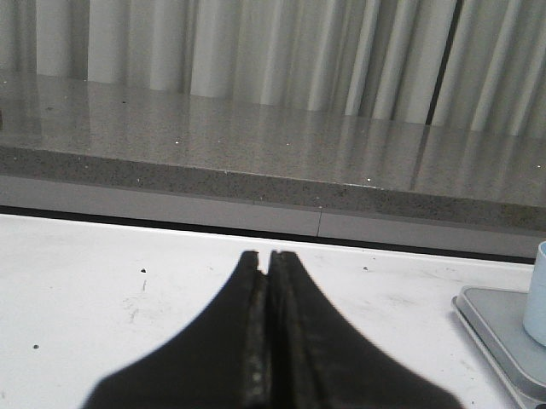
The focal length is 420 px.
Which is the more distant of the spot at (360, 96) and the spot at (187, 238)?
the spot at (360, 96)

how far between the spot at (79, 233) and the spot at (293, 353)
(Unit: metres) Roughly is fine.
0.54 m

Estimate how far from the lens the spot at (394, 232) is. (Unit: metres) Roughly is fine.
0.61 m

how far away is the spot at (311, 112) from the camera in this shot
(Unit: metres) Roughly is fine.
1.16 m

